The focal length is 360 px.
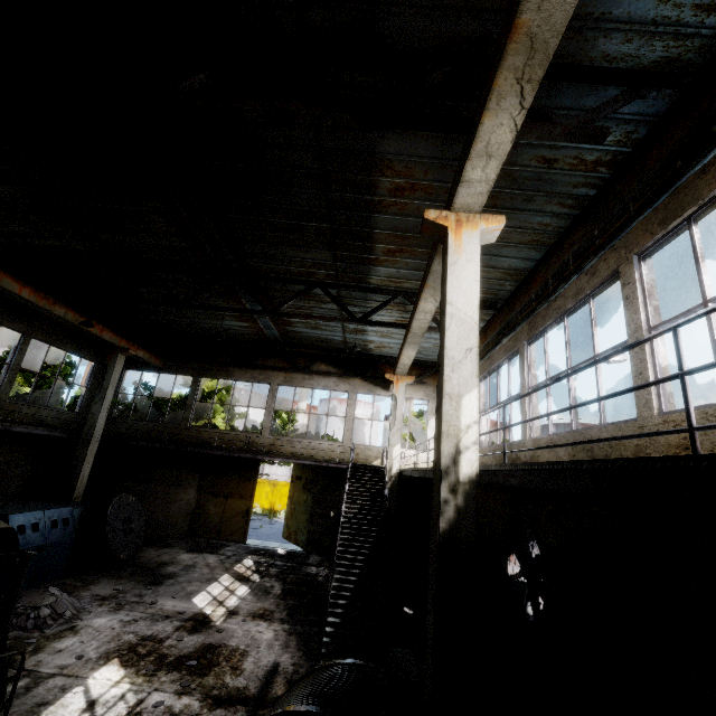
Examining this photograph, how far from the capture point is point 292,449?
17.6m

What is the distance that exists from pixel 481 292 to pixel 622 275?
5.29m

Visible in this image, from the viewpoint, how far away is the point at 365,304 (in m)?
13.2

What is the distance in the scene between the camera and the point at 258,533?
2152cm

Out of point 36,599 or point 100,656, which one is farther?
point 36,599

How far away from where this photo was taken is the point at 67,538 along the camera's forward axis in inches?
408

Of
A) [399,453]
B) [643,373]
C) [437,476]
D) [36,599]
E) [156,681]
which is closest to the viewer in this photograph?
[437,476]

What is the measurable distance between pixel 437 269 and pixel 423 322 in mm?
2693

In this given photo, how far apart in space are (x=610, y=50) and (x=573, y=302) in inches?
163

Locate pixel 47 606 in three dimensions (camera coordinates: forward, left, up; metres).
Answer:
(7.82, 6.78, -5.43)

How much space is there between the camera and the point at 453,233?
5.48 metres

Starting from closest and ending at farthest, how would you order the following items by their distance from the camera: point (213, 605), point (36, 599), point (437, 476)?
point (437, 476), point (36, 599), point (213, 605)

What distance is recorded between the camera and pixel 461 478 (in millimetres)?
4418

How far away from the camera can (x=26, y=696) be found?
18.0ft

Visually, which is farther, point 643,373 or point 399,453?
point 399,453

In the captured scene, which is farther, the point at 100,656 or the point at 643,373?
the point at 100,656

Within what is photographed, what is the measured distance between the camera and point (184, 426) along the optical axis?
17953mm

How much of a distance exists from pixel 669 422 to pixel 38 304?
1630cm

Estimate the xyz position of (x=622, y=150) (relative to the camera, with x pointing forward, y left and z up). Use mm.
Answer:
(6141, -4538, 3560)

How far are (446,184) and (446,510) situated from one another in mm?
6231

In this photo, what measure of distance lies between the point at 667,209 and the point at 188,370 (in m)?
19.3

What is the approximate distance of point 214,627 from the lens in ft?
27.3

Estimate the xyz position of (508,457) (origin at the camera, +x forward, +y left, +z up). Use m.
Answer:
(10.02, -4.21, -2.77)
